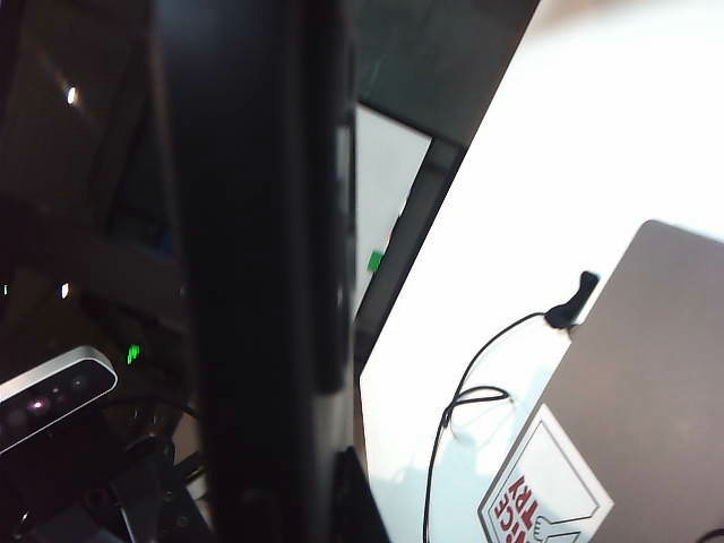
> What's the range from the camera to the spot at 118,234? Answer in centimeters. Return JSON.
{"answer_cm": 299.9}
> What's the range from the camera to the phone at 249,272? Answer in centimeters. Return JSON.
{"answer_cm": 5.5}
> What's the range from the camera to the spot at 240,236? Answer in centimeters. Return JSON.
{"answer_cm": 5.3}
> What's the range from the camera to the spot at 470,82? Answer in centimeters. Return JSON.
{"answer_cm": 270.4}
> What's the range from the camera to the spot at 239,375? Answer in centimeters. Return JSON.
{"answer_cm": 5.7}
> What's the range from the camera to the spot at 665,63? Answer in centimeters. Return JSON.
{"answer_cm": 39.0}
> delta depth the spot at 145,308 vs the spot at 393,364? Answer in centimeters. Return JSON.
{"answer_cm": 230.8}
